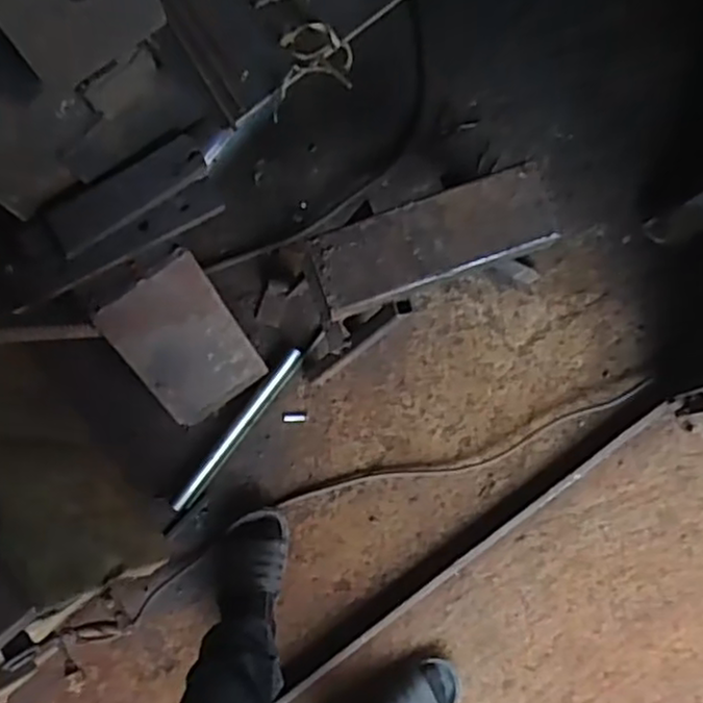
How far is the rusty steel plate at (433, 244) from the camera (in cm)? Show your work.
Endpoints: (318, 283), (551, 200)
Real size ~ 29.5 cm
Apparent size = sqrt((551 - 318)**2 + (283 - 200)**2) = 247 px
Focal length ~ 740 px
Depth = focal length * real size / apparent size = 740 * 29.5 / 247 = 88.4 cm
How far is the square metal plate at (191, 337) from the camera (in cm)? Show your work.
Endpoints: (137, 282), (227, 403)
Real size ~ 21.1 cm
Apparent size = sqrt((227 - 137)**2 + (403 - 282)**2) = 151 px
Depth = focal length * real size / apparent size = 740 * 21.1 / 151 = 103.4 cm
